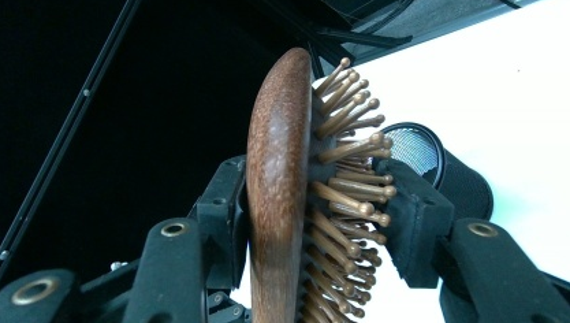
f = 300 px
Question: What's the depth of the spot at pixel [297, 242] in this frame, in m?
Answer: Close to 0.075 m.

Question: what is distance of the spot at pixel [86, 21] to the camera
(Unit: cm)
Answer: I'd say 101.6 cm.

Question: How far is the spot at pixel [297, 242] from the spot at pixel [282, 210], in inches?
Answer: About 0.4 in, straight-line.

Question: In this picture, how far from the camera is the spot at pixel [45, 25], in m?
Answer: Close to 0.954 m.

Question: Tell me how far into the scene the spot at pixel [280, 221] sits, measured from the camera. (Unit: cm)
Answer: It's about 7.2 cm away.

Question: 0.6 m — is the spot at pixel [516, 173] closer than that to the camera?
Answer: Yes

